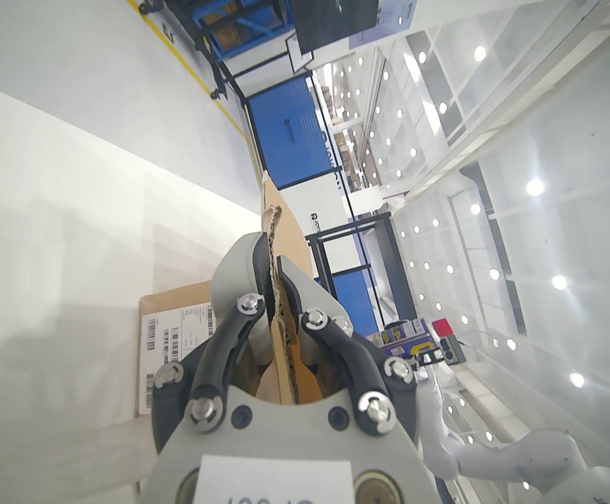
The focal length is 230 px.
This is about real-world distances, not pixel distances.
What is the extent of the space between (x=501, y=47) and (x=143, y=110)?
4.802 metres

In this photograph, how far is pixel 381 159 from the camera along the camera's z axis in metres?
5.733

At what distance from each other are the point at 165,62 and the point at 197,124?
476mm

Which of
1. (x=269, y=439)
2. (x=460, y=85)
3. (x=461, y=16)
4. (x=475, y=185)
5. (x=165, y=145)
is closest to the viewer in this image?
(x=269, y=439)

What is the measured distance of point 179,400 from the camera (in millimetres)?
67

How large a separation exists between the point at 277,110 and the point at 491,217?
445.5cm

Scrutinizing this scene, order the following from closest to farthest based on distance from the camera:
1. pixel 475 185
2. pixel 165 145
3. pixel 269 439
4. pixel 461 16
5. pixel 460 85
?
pixel 269 439
pixel 165 145
pixel 461 16
pixel 460 85
pixel 475 185

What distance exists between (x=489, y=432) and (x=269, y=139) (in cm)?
695.2

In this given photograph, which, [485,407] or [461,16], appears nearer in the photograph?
[461,16]

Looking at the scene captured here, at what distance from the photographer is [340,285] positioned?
124.65 inches

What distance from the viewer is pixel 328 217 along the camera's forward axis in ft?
10.472

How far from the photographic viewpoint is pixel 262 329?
0.092 m

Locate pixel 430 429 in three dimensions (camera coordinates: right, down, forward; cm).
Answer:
(39.8, 49.9, 62.3)

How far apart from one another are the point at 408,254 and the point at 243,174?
5904mm

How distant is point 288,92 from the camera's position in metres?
3.326

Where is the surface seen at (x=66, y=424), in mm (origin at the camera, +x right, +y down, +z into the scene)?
(-177, 132, 160)

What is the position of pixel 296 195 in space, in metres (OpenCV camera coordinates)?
(0.071, -0.874, 3.299)

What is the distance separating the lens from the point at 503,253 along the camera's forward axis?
4.196 metres

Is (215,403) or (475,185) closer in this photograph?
(215,403)

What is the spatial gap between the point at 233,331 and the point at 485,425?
22.577 feet

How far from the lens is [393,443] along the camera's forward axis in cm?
5.6

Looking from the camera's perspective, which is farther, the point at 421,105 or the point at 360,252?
the point at 421,105

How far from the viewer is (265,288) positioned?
107 mm
